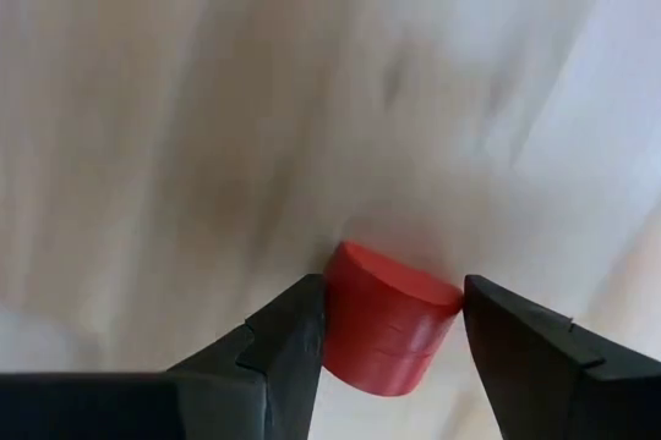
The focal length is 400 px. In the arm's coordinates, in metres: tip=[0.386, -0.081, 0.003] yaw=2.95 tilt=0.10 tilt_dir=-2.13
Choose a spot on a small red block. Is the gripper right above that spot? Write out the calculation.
Small red block: pixel (388, 329)
Spot straight below the gripper: (397, 289)
Error right in the image ≈ -0.004 m
Error up in the image ≈ -0.005 m
Image right, in the arm's axes = (cos(yaw), sin(yaw)) = (cos(2.95), sin(2.95)) = (-0.982, 0.190)
Image up, in the arm's axes = (-sin(yaw), cos(yaw)) = (-0.190, -0.982)
Move = error right · image right + error up · image up = -0.004 · (-0.982, 0.190) + (-0.005) · (-0.190, -0.982) = (0.005, 0.004) m
New position = tip + move = (0.386, -0.081) + (0.005, 0.004) = (0.391, -0.077) m
Length of the move = √(0.005² + 0.004²) = 0.006 m
Lined up (within 0.02 m)? 0.006 < 0.02, so yes
